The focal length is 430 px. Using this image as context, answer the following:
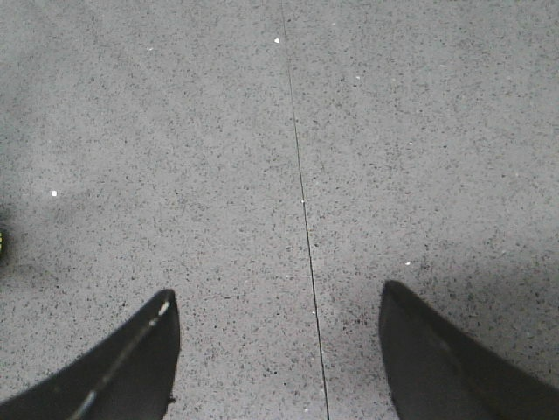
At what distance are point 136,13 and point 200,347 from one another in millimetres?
405

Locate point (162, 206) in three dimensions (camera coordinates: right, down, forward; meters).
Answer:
(-0.108, 0.007, 0.404)

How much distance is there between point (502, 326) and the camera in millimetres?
292

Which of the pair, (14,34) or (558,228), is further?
(14,34)

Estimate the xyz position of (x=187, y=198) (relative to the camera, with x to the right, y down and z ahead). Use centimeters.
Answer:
(-8.3, -0.2, 40.1)

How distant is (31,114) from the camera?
0.505 meters

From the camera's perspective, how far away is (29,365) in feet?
1.233

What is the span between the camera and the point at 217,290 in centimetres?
35.6

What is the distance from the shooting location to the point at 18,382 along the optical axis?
0.372 metres

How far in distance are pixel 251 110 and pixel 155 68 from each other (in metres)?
0.138

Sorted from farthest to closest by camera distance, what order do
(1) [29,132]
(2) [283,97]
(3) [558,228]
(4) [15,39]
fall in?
(4) [15,39]
(1) [29,132]
(2) [283,97]
(3) [558,228]

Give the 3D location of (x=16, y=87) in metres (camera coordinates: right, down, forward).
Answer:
(-0.320, -0.138, 0.533)

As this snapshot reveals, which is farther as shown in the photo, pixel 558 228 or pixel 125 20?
pixel 125 20

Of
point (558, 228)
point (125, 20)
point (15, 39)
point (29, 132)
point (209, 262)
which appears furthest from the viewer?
point (15, 39)

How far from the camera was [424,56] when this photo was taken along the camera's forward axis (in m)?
0.393

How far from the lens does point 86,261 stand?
403mm

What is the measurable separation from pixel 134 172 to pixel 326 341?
0.248 m

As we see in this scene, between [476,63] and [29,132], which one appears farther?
[29,132]

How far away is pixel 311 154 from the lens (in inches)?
15.12

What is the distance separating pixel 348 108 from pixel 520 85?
14.0 centimetres

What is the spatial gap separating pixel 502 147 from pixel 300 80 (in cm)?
18.9

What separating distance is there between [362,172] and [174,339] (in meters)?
0.283

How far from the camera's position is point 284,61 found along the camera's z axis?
43.5cm
